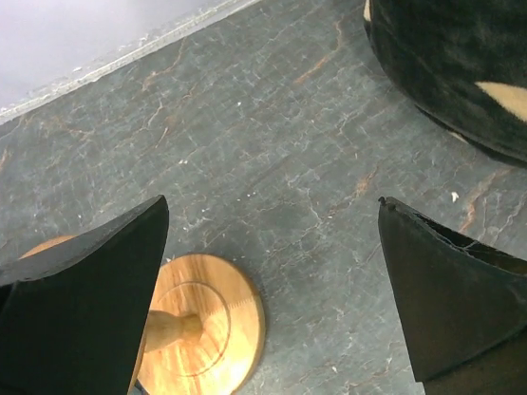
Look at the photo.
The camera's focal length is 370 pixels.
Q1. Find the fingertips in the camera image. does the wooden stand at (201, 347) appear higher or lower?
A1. The wooden stand at (201, 347) is lower in the camera image.

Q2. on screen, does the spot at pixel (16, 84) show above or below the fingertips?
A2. In the frame, the spot at pixel (16, 84) is above the fingertips.

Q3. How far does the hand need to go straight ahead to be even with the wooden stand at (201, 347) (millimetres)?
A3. It's 14 mm.

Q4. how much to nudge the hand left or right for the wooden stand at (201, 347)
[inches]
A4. Close to 2.9 in left.

